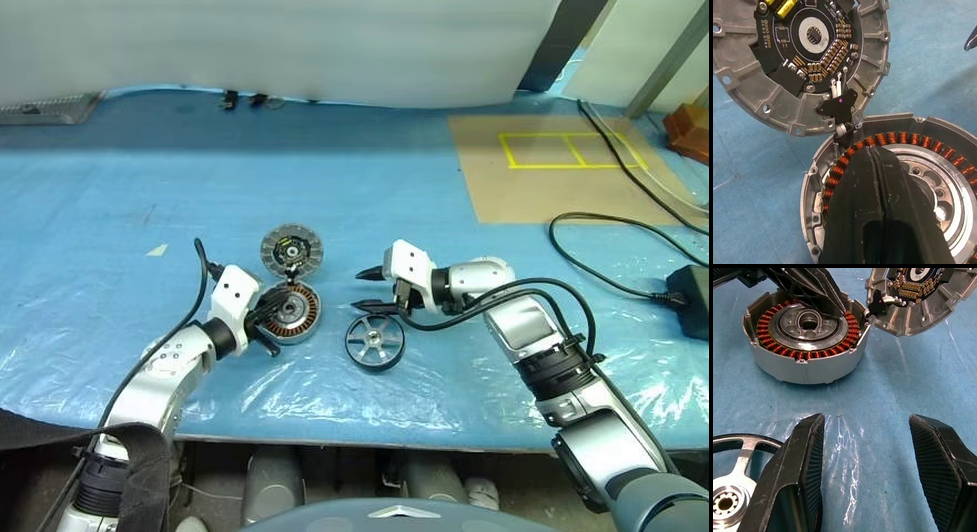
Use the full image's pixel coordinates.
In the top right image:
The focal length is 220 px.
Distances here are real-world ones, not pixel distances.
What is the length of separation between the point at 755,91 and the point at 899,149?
2.95 inches

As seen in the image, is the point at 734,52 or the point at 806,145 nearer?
the point at 734,52

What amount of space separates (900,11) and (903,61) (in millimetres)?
105

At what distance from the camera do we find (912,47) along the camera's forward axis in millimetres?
224

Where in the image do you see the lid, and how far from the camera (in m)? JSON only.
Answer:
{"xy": [736, 76], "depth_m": 0.081}

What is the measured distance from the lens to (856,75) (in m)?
0.117

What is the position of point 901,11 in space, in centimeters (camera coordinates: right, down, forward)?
(7.2, -15.1, 27.3)

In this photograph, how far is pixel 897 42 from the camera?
23.0 centimetres

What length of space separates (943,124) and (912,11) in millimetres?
215

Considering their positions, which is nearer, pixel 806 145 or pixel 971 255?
pixel 971 255

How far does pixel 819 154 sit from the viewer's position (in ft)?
0.362

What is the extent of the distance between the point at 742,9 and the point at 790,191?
9.7 centimetres

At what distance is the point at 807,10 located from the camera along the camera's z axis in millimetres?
101

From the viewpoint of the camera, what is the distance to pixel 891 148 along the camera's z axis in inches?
4.53

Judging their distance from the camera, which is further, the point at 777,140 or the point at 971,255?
the point at 777,140

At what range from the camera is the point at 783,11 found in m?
0.093

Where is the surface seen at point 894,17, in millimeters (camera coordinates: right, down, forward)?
(60, -139, 264)

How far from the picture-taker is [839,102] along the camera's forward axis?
0.111 m
